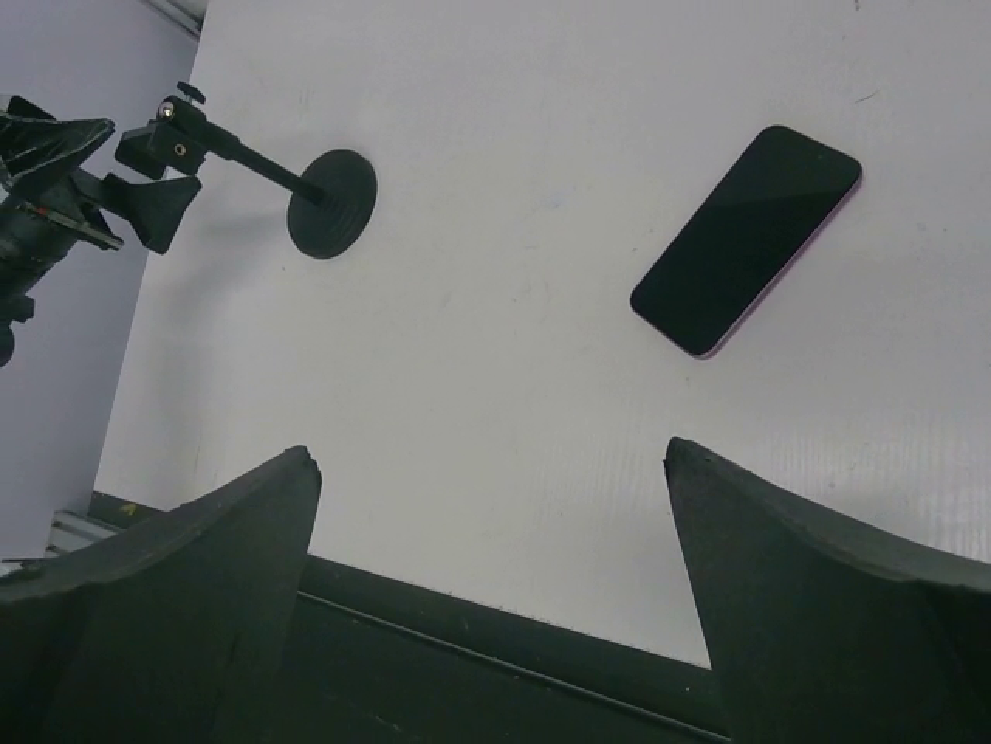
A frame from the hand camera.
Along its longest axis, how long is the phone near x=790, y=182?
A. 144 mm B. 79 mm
A.
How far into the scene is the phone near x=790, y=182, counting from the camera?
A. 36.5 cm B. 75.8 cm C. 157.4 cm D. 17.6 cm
A.
